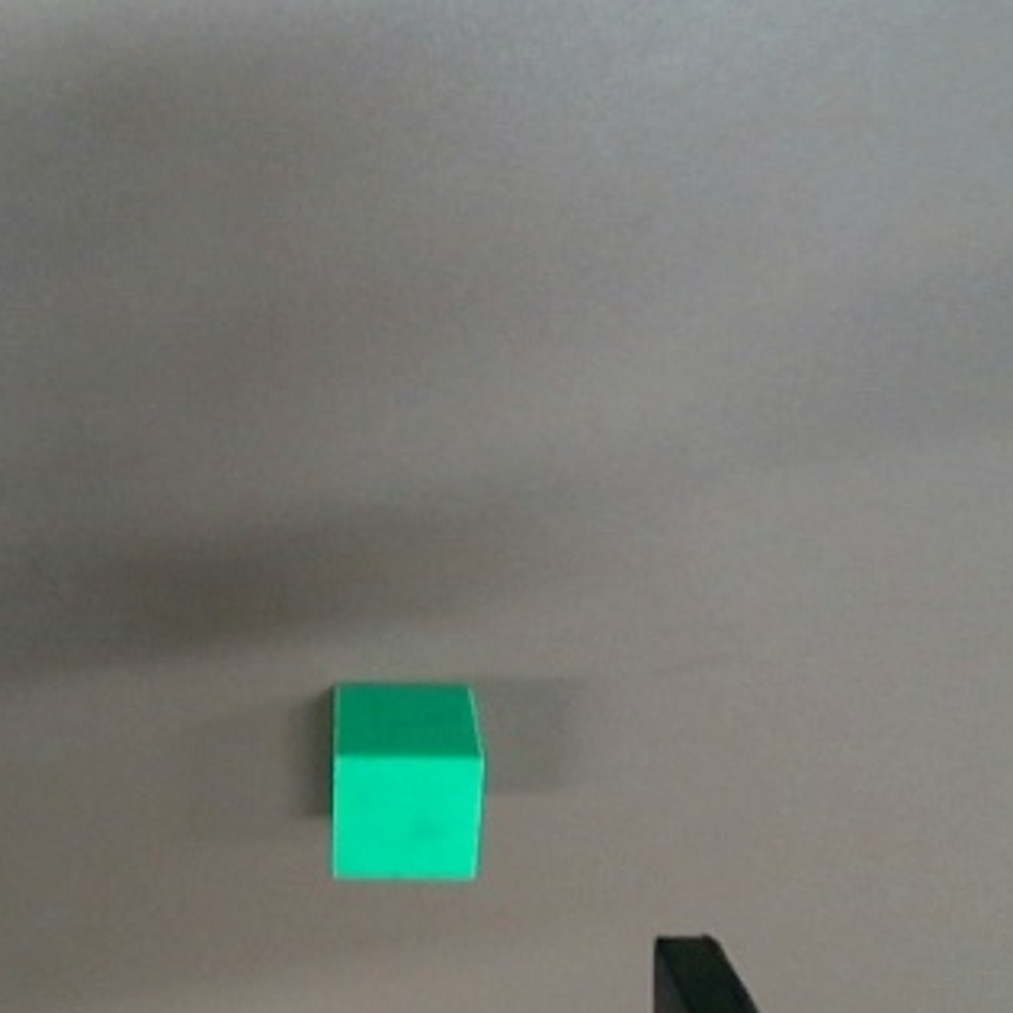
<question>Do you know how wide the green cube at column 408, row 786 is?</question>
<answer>Around 36 millimeters across.</answer>
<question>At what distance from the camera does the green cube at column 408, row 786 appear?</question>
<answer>293 millimeters or so.</answer>
